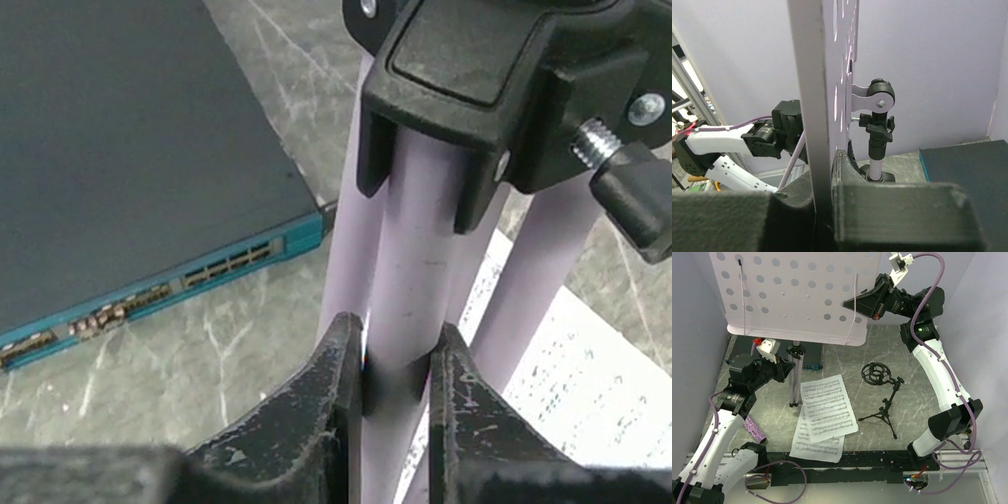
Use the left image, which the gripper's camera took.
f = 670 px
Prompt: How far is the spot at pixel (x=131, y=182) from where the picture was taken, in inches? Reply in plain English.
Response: The distance between the lens and the spot at pixel (x=131, y=182) is 17.0 in.

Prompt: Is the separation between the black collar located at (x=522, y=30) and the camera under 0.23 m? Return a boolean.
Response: True

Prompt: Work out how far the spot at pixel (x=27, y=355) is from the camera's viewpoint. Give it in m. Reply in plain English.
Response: The spot at pixel (x=27, y=355) lies at roughly 0.418 m from the camera.

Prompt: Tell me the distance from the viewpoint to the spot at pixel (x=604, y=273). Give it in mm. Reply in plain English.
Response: The depth of the spot at pixel (x=604, y=273) is 467 mm.

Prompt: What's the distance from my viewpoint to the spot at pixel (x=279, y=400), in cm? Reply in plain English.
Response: The range from the camera to the spot at pixel (x=279, y=400) is 9.8 cm.

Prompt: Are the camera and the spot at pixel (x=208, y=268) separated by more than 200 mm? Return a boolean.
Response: True

